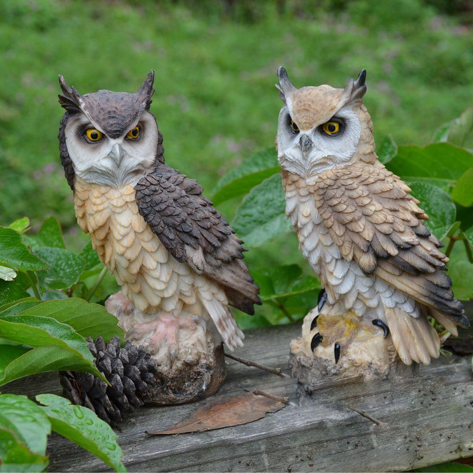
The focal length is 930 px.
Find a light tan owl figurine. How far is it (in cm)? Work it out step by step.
Position in the image: (155, 239)
Edge pixels: (61, 78), (217, 385)
Span in pixels = √((217 - 61)² + (385 - 78)²) = 344 px
Physical span ≈ 20.2 cm
Depth = focal length · physical span / span in pixels = 930 · 20.2 / 344 = 54.6 cm
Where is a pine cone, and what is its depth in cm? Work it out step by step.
Position in the image: (118, 374)
Edge pixels: (71, 401), (153, 360)
Span in pixels = √((153 - 71)² + (401 - 360)²) = 92 px
Physical span ≈ 5.2 cm
Depth = focal length · physical span / span in pixels = 930 · 5.2 / 92 = 52.6 cm
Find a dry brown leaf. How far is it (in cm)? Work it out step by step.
Position in the image: (224, 413)
Edge pixels: (147, 433), (283, 403)
Span in pixels = √((283 - 147)² + (433 - 403)²) = 139 px
Physical span ≈ 8.1 cm
Depth = focal length · physical span / span in pixels = 930 · 8.1 / 139 = 54.2 cm
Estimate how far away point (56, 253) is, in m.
0.62
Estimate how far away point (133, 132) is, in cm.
53.9
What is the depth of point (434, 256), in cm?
53.5
